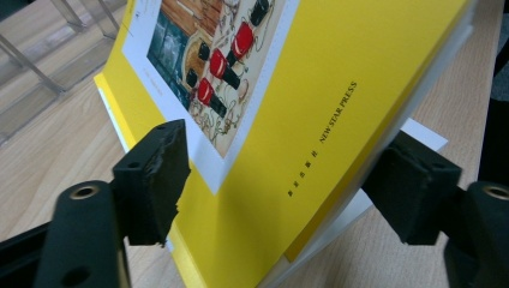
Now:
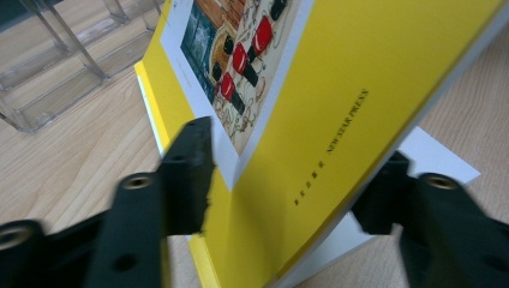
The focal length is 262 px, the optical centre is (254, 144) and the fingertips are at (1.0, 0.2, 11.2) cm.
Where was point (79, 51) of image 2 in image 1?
[28, 66]
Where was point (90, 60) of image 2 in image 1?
[42, 76]
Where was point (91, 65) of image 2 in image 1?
[45, 81]
